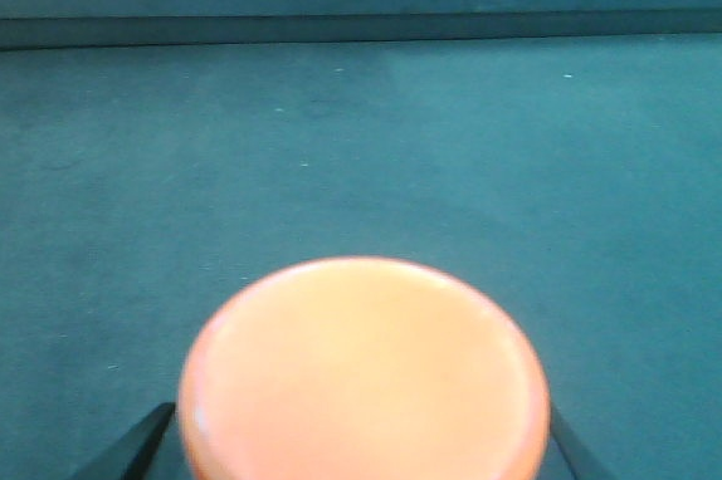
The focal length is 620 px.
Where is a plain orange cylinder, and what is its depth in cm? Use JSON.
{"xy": [364, 401], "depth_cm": 8.0}
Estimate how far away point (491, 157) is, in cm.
69.6
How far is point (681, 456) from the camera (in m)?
0.439
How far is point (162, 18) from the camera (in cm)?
79.5
